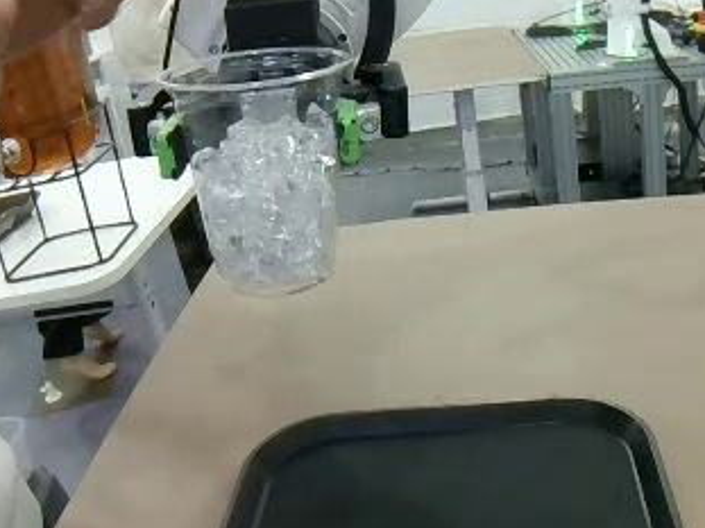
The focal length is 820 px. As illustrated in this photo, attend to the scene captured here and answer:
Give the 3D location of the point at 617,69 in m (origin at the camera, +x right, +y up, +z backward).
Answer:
(0.712, 0.539, -2.115)

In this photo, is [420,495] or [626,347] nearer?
[420,495]

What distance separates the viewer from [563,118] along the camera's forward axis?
7.467ft

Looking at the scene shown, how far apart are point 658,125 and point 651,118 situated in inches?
1.18

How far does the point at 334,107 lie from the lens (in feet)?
1.346

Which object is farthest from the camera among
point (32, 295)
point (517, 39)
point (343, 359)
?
point (517, 39)

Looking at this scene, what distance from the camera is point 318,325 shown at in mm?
725

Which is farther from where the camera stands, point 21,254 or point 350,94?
point 21,254

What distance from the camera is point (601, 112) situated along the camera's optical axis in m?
2.764

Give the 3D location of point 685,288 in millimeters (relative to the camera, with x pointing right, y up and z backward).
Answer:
(290, -19, -678)

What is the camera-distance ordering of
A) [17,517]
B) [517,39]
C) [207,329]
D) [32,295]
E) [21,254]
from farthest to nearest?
[517,39]
[21,254]
[32,295]
[207,329]
[17,517]

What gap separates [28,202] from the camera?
4.091 feet

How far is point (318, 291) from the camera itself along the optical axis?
0.790 metres

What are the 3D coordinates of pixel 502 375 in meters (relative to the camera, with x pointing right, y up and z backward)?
(0.112, -0.082, -0.603)

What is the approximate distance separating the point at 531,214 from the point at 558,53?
1666mm

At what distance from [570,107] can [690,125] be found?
13.57 inches

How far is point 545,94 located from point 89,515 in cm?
208.4

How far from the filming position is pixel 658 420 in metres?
0.518

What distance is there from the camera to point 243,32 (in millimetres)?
449

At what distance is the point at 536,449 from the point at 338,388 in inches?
6.80

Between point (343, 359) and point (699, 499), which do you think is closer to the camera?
point (699, 499)

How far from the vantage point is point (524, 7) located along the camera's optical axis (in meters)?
3.629

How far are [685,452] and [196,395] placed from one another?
0.380 meters
